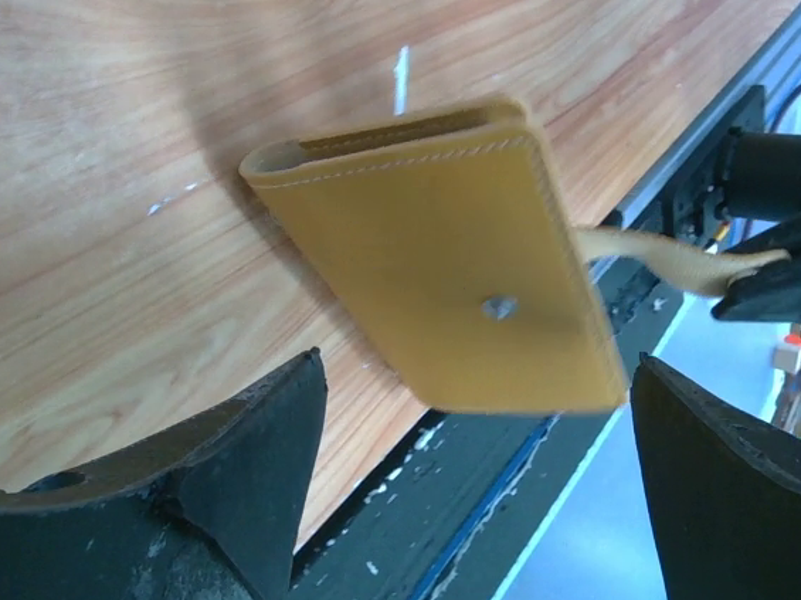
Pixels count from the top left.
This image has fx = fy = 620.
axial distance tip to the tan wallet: 25 mm.
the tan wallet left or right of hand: Left.
